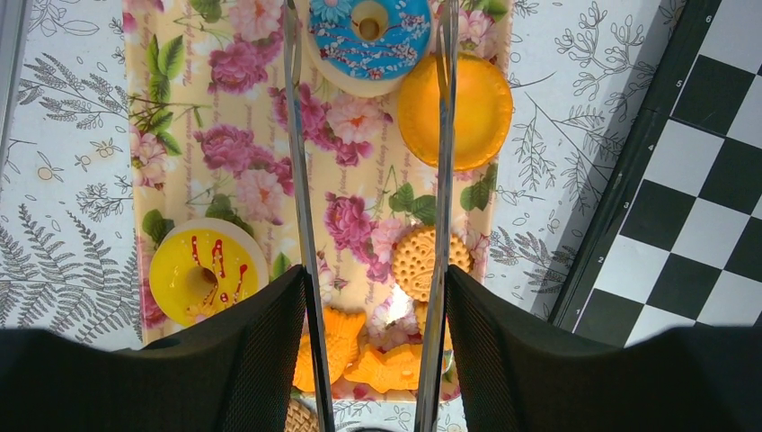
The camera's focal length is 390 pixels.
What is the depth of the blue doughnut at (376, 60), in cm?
19.7
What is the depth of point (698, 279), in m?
0.235
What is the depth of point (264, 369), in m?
0.092
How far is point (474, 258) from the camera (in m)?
0.241
